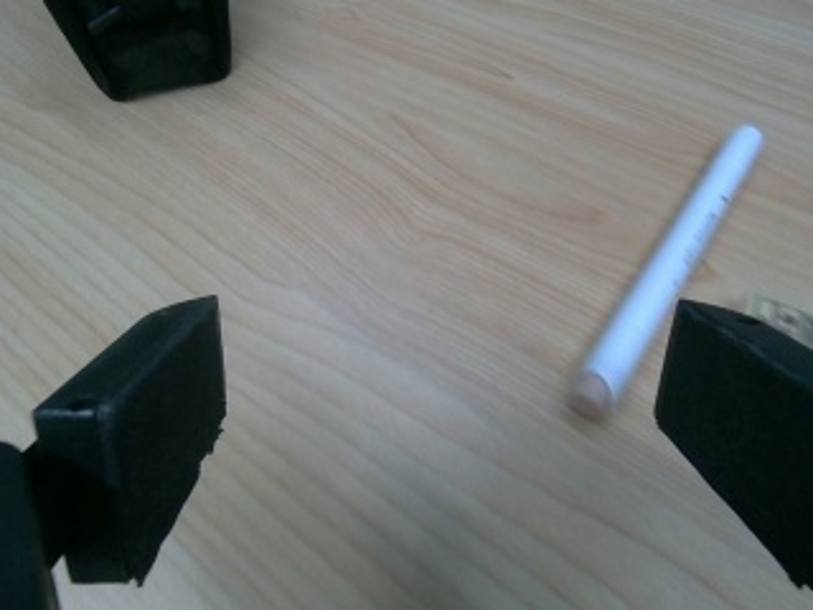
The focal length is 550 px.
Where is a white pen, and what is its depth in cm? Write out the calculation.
Pixel: (669, 268)
Opposite edges: (648, 259), (686, 280)
Apparent size = √((686 − 648)² + (280 − 259)²) = 43 px
Actual size ≈ 1.3 cm
Distance from the camera = focal length × actual size ÷ apparent size = 550 × 1.3 ÷ 43 = 16.6 cm
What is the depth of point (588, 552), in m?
0.13
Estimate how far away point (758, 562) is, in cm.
13.2
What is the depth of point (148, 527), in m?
0.07
